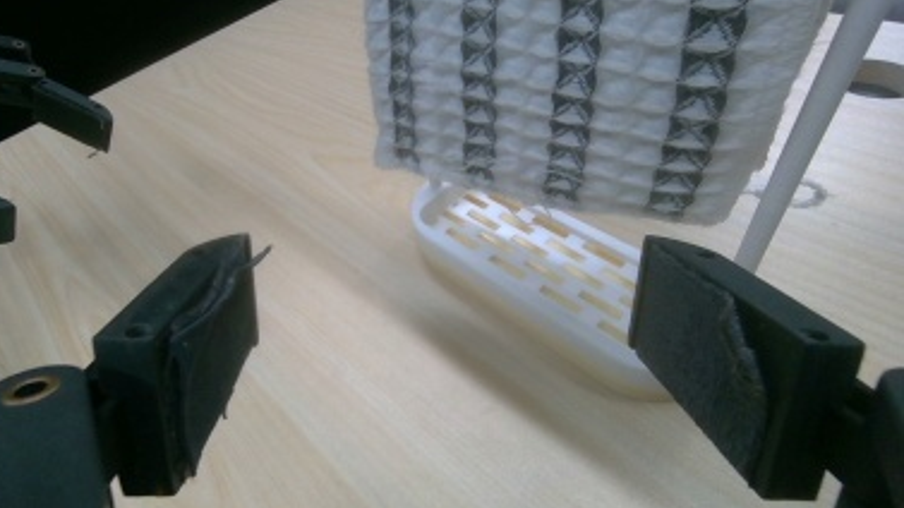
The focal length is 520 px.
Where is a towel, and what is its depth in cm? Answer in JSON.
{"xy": [593, 58], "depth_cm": 15.2}
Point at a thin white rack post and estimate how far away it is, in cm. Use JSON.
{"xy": [804, 130], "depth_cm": 13.7}
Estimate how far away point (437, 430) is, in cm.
22.2
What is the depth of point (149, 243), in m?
0.339
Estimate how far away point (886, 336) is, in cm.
21.8
